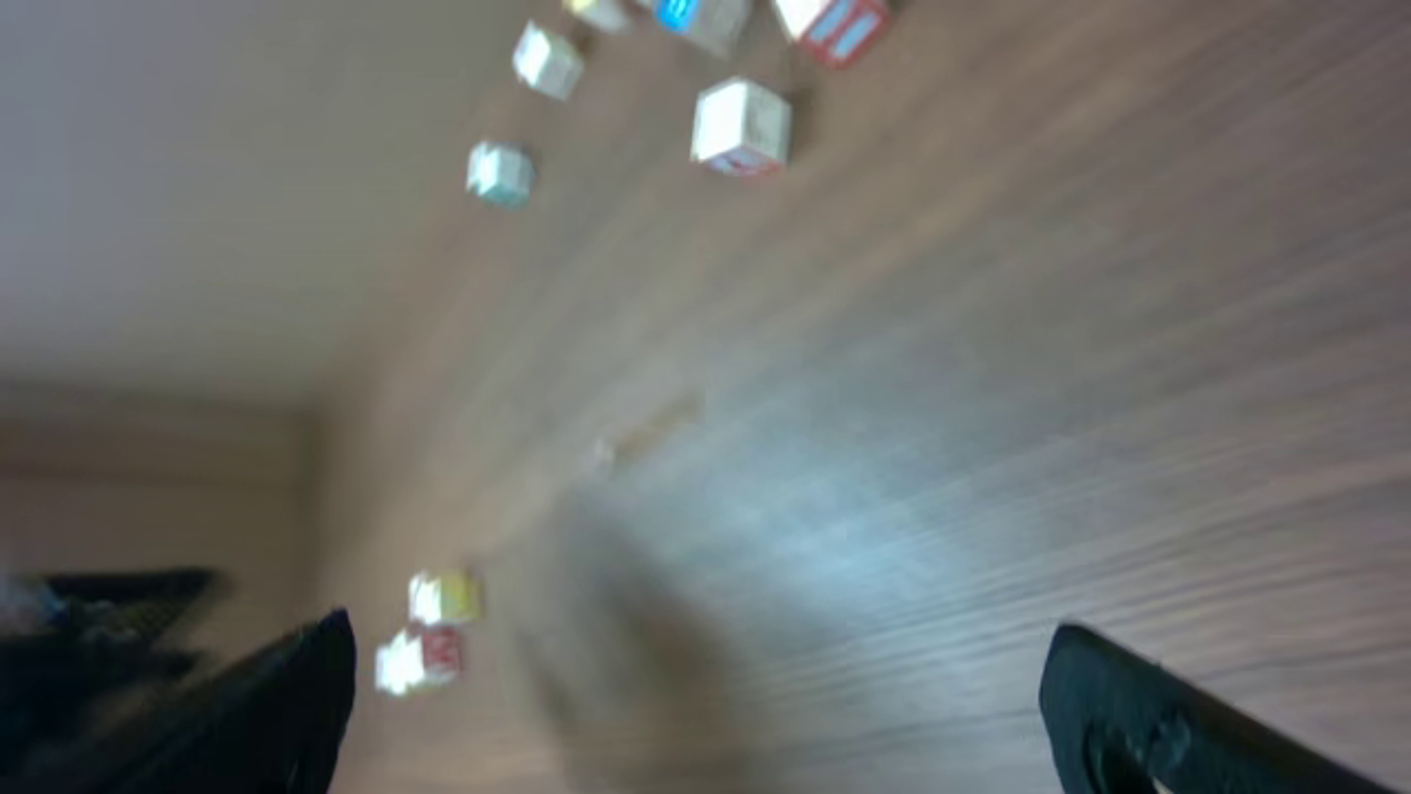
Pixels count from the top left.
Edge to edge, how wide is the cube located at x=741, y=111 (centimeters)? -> Close to 4.5 centimeters.
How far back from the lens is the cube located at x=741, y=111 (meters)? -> The camera is 0.319 meters from the cube located at x=741, y=111.
